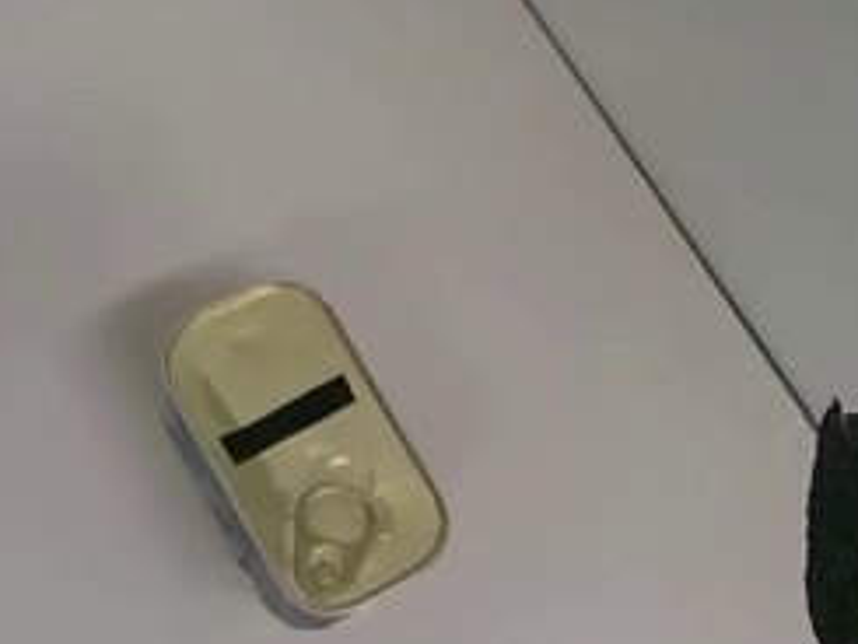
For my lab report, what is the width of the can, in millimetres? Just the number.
59
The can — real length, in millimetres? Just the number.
101
